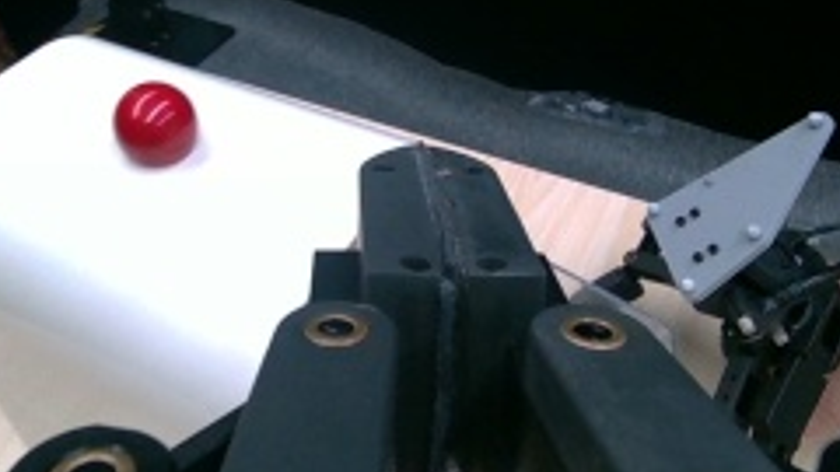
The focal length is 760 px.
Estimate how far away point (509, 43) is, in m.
1.445
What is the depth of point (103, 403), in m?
0.249
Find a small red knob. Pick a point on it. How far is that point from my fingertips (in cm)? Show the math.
Where the fingertips would meet: pixel (422, 225), depth ≈ 11.4 cm
Small red knob: pixel (152, 113), depth ≈ 23.0 cm
Ahead = object depth - fingertip depth = 23.0 - 11.4 = 11.6 cm
Right of the fingertips ≈ -7.2 cm
Down from the fingertips ≈ -2.6 cm
Distance = sqrt(ahead^2 + right^2 + down^2) = sqrt(11.6^2 + (-7.2)^2 + (-2.6)^2) = 13.9 cm
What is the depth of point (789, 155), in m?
0.314
